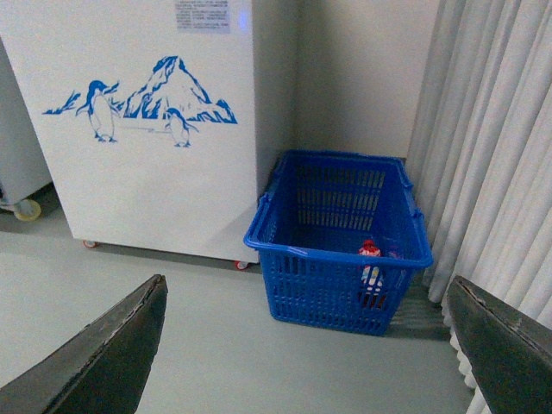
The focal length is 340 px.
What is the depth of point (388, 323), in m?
0.72
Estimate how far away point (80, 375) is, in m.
0.07
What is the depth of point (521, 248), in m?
0.50
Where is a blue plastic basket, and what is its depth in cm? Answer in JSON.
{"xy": [336, 297], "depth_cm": 71.2}
